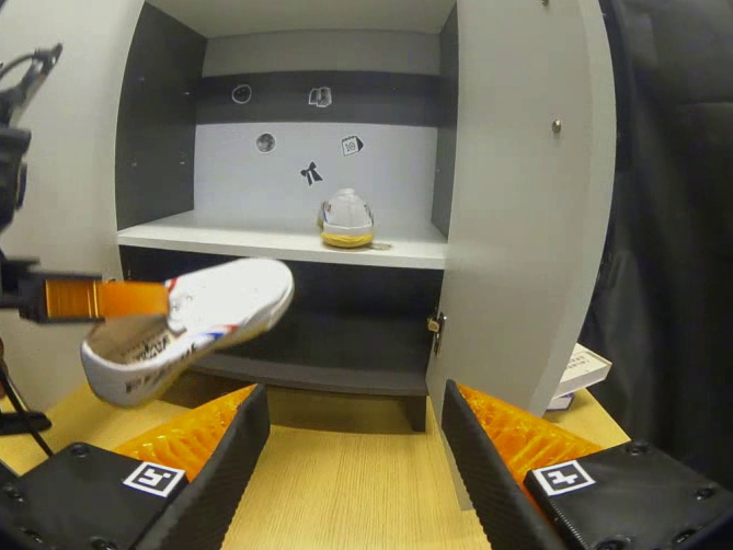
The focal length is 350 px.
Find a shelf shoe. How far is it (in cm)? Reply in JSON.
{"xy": [347, 219], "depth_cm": 41.3}
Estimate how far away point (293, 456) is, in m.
0.390
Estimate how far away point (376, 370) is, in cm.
45.2
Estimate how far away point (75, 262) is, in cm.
33.7
